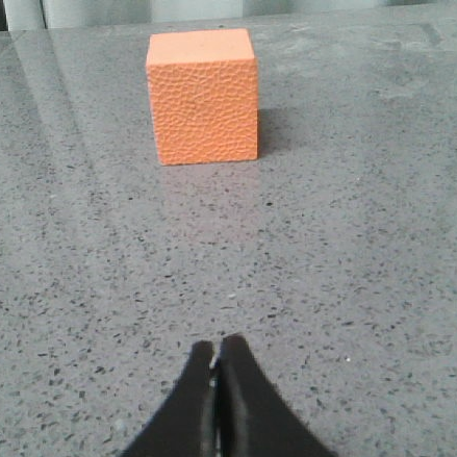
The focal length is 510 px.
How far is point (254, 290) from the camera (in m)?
0.212
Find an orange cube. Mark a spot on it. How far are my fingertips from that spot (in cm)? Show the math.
Where the fingertips would meet: pixel (230, 378), depth: about 11.7 cm
Orange cube: pixel (202, 96), depth: about 28.2 cm
Ahead = object depth - fingertip depth = 28.2 - 11.7 = 16.5 cm
Right of the fingertips: about -1.1 cm
Down from the fingertips: about -11.0 cm
Straight-line distance = sqrt(ahead^2 + right^2 + down^2) = sqrt(16.5^2 + (-1.1)^2 + (-11.0)^2) = 19.9 cm
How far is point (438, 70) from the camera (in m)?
0.415
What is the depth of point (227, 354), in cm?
10.2
